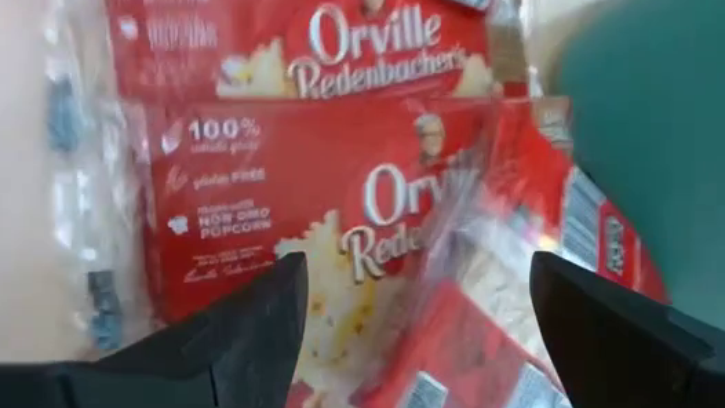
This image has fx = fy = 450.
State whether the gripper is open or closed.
It is open.
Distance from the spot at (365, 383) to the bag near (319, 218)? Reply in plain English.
About 0.044 m apart.
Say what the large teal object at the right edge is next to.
Red popcorn packets
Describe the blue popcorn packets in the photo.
The popcorn packets are red, not blue, and have pictures of popcorn on them.
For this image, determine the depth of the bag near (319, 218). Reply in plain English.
About 0.117 m from the camera.
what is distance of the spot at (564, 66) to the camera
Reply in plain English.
0.200 m, roughly.
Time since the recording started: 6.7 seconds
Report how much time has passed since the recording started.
6.7 seconds have passed since the recording started.
